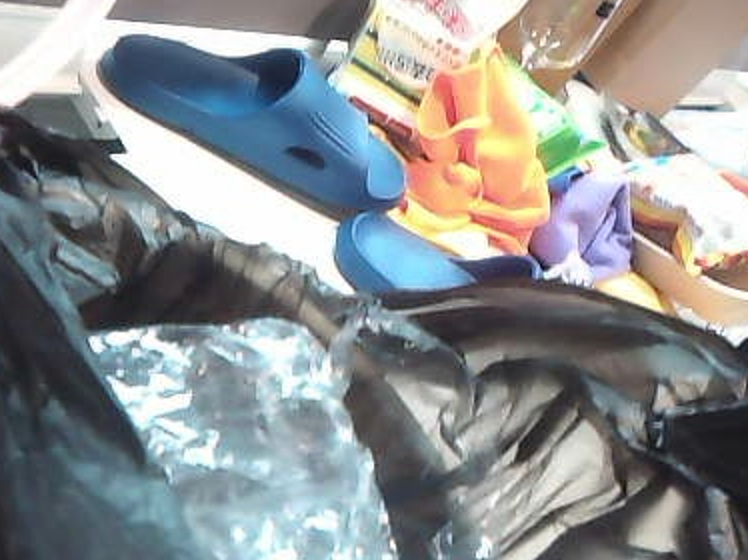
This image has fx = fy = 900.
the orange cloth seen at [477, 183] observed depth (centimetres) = 86.5
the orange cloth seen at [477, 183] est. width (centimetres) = 12.4
